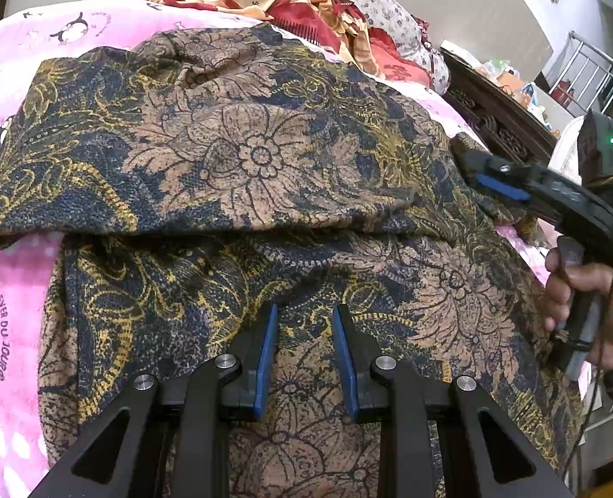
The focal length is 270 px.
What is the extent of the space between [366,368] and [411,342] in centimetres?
6.3

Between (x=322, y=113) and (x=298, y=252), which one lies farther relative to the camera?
(x=322, y=113)

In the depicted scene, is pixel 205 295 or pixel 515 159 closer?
pixel 205 295

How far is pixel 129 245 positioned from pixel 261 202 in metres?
0.065

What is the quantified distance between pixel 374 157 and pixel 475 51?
1725 mm

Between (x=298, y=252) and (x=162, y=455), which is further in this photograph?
(x=298, y=252)

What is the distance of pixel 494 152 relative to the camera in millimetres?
944

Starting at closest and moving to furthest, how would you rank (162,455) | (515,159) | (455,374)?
(162,455) → (455,374) → (515,159)

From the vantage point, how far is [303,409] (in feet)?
0.301

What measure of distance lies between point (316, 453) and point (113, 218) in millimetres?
120

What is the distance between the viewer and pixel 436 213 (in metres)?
0.221

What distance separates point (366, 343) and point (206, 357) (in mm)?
57

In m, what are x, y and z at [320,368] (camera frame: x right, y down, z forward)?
(0.006, 0.050, 0.105)

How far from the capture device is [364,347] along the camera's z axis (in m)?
0.090

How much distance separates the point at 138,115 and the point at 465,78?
4.837 ft

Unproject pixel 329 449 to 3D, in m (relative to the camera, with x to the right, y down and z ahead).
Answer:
(0.009, 0.078, 0.084)

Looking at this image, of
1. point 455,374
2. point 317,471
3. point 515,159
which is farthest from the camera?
point 515,159

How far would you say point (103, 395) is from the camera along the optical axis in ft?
0.202

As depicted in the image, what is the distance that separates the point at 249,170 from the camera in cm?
14.0

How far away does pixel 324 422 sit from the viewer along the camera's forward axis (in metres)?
0.091

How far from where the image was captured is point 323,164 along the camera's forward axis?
0.173 meters

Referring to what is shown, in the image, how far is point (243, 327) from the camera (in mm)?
99

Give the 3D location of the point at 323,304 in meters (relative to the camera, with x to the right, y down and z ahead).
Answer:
(0.008, 0.026, 0.123)
